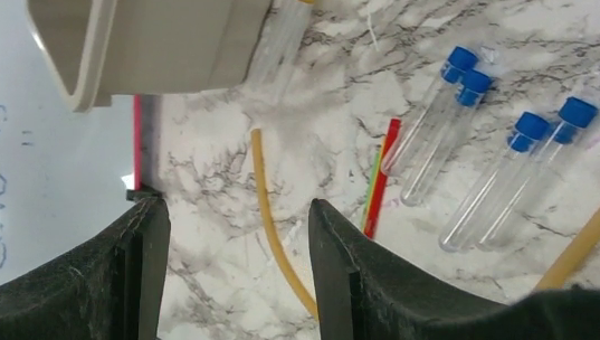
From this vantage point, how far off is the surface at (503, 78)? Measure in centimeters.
Looks like 25.0 centimeters.
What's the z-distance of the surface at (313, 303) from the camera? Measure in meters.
The depth is 0.358 meters.
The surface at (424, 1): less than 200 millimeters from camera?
Nope.
